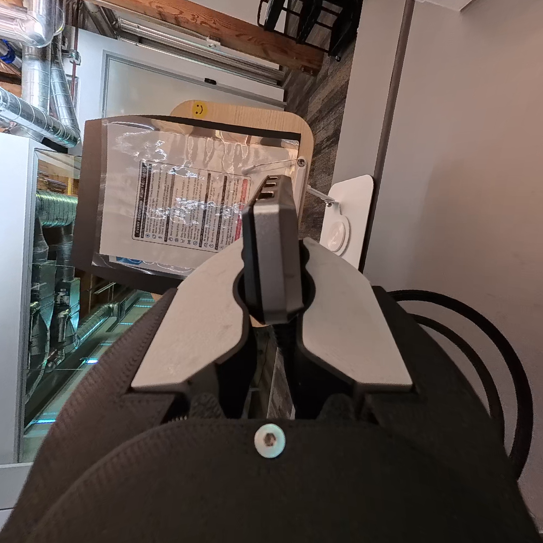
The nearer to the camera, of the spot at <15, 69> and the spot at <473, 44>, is the spot at <473, 44>.
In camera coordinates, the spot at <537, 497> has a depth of 20.2 cm.
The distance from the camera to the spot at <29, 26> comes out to 215.1 cm.
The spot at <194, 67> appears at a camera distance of 344.6 cm.
